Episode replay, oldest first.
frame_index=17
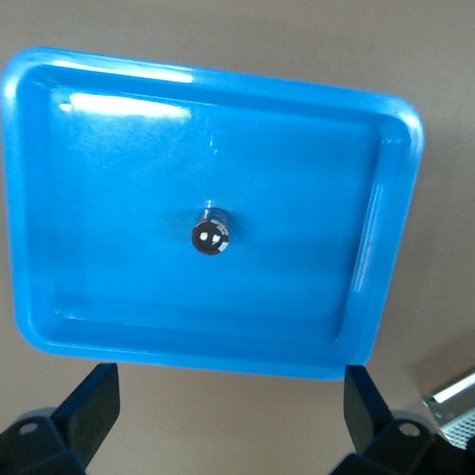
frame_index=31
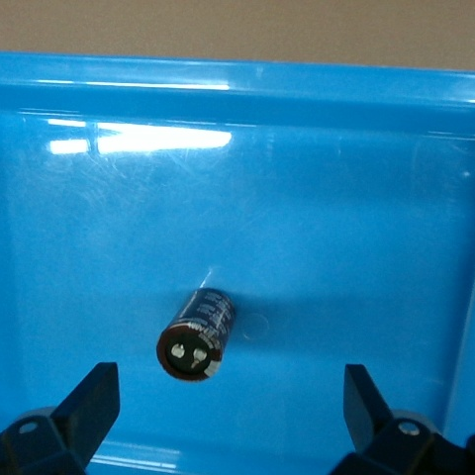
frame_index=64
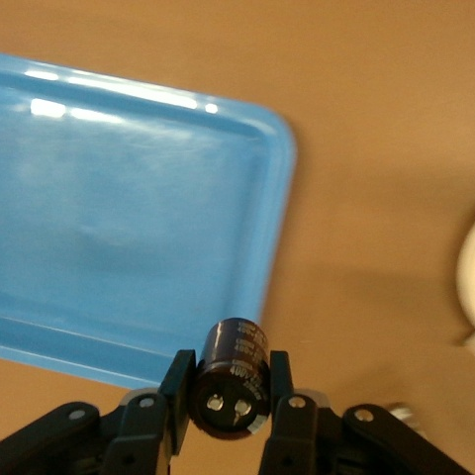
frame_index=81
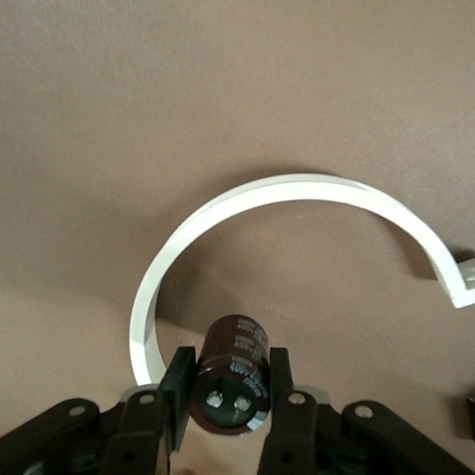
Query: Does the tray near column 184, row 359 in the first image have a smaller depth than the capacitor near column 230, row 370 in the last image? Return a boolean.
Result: False
